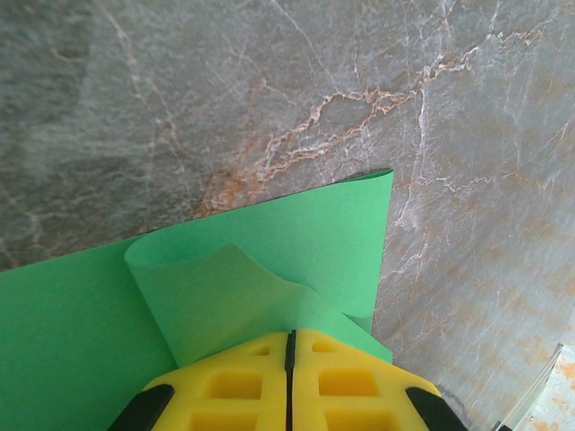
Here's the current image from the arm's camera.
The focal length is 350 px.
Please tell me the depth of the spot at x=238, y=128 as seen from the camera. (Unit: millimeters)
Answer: 63 millimeters.
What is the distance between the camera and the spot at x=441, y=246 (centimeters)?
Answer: 13.5 centimeters.
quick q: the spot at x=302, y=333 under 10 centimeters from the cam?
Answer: Yep.
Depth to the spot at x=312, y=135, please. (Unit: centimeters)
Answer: 7.4 centimeters.
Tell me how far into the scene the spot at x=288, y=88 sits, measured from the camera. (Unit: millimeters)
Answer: 67 millimeters.
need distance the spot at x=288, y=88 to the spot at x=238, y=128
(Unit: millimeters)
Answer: 13 millimeters.
